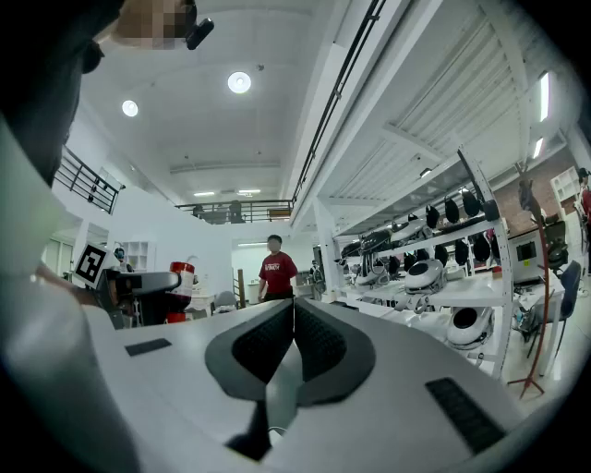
Is point <304, 243> in front of point <242, 222>, as seen from the camera? True or false?
false

Is point <276, 151> or point <203, 286> the nearer one?
point <203, 286>

Of point <342, 295> and point <202, 139>, which sits deeper in the scene?
point <202, 139>

Give me the direct distance from point <202, 139> to point <276, 151>.
about 2.86 metres

Point <203, 286> and point <242, 222>: distance?
about 2.84 metres

